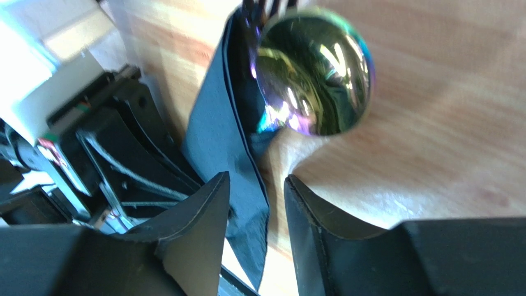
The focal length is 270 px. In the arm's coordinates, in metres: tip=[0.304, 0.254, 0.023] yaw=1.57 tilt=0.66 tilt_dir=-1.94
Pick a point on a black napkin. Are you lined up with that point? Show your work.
Black napkin: at (223, 147)
Going straight down, the gripper lands at: (269, 167)
Offset right in the picture ≈ -0.028 m
Offset up in the picture ≈ 0.008 m
Picture right, in the arm's axes = (cos(yaw), sin(yaw)) = (cos(1.57), sin(1.57)) = (0.001, 1.000)
Picture up, in the arm's axes = (-sin(yaw), cos(yaw)) = (-1.000, 0.001)
Move = offset right × picture right + offset up × picture up = -0.028 × (0.001, 1.000) + 0.008 × (-1.000, 0.001) = (-0.008, -0.028) m
New position = tip + move = (0.304, 0.254) + (-0.008, -0.028) = (0.296, 0.226) m
Length of the move = √((-0.008)² + (-0.028)²) = 0.029 m
Lined up (within 0.02 m)? 0.029 ≥ 0.02, so no
